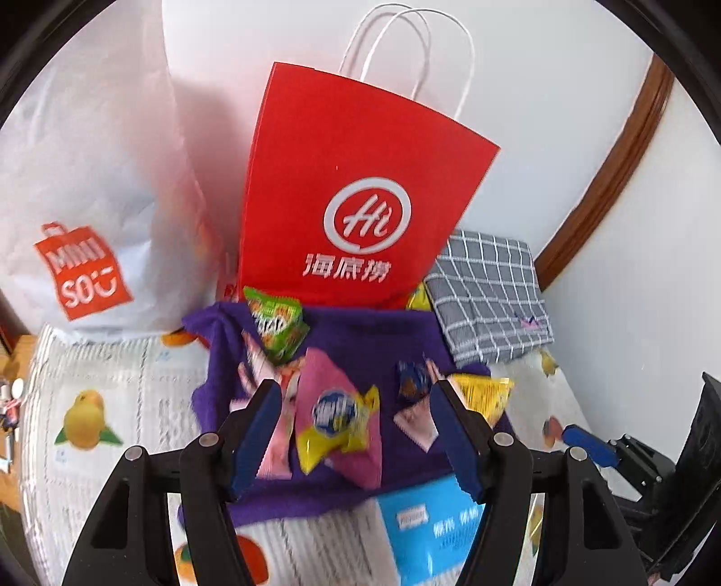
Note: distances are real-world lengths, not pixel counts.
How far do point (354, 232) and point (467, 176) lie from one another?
0.129 meters

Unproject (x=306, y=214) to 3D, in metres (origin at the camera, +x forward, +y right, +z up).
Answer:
(0.227, -0.043, 0.085)

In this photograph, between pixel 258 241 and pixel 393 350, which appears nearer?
pixel 258 241

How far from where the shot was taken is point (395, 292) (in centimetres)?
34.5

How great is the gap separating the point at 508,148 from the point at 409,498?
479 mm

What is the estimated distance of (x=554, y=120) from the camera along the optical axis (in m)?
0.290

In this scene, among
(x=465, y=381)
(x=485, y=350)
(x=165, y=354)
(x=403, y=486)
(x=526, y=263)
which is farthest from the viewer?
(x=526, y=263)

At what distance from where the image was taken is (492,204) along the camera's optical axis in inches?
16.79

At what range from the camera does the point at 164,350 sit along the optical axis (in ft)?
0.799

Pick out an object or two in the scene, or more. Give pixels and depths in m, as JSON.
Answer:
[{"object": "pink-and-yellow snack packet", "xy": [336, 418], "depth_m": 0.201}, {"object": "purple cloth", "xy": [360, 333], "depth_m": 0.344}]

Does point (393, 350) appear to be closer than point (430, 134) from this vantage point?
No

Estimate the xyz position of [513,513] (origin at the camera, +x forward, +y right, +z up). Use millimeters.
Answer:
(44, 37, -47)

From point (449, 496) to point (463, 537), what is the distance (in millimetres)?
43

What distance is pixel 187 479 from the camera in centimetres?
5.3

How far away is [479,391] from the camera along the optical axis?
27.2 cm

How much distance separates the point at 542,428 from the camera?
1.134 feet

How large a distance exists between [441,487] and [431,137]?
0.296m

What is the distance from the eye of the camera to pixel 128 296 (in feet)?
0.587
